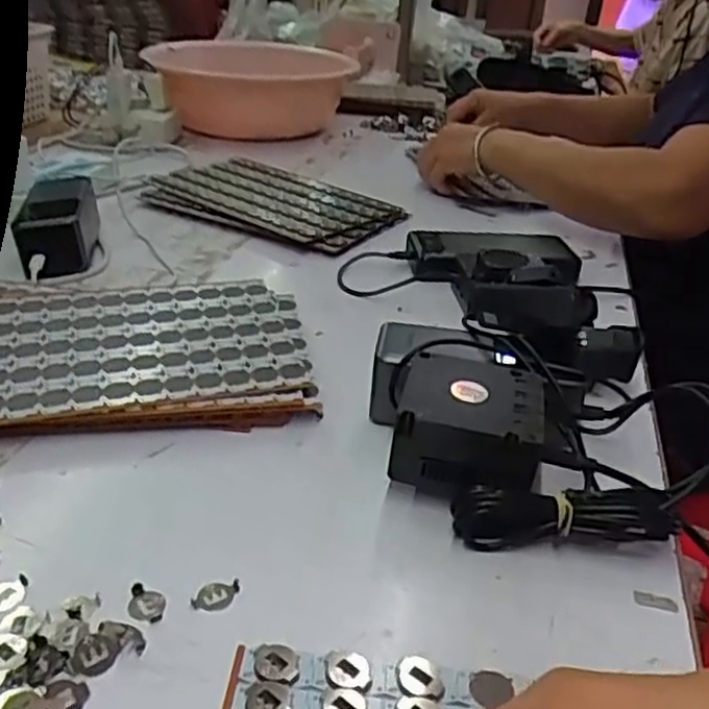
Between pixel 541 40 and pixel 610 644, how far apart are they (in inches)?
85.27

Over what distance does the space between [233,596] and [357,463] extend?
0.418 ft

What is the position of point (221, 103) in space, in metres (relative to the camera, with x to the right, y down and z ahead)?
(-0.194, -0.366, 1.078)

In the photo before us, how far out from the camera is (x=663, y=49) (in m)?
1.723

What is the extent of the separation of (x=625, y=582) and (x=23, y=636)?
28.0 cm

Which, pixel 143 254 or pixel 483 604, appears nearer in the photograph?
pixel 483 604

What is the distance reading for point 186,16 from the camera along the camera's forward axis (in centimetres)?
149.1

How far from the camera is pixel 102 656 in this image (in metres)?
0.310

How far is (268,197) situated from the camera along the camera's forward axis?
32.43 inches

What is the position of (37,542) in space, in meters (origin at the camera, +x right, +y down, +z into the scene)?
(-0.158, 0.093, 0.367)

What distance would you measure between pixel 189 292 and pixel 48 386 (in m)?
0.152

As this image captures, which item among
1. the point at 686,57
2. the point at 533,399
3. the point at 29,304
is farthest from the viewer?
the point at 686,57

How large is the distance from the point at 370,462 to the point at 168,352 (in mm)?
158

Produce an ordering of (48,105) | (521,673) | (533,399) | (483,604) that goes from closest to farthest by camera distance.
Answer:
(521,673), (483,604), (533,399), (48,105)

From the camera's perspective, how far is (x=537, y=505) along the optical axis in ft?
1.231

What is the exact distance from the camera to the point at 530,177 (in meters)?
0.789

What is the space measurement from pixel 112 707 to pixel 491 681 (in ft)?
0.508

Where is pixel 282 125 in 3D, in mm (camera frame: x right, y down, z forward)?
(-112, -353, 1140)

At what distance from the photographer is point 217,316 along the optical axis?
0.544 m

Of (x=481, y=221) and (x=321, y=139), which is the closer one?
(x=481, y=221)

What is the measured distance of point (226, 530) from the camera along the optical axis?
38.7cm

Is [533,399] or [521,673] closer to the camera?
[521,673]

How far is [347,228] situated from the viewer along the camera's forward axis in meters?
0.752
